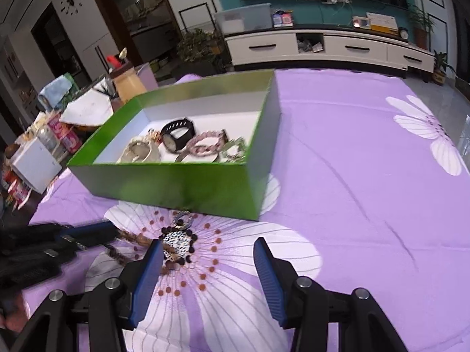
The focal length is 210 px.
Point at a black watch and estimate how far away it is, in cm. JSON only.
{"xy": [174, 144], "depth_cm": 28.7}
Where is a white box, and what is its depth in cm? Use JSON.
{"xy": [33, 163], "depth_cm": 38.5}
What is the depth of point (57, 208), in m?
0.332
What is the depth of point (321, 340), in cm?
4.5
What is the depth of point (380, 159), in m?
0.185
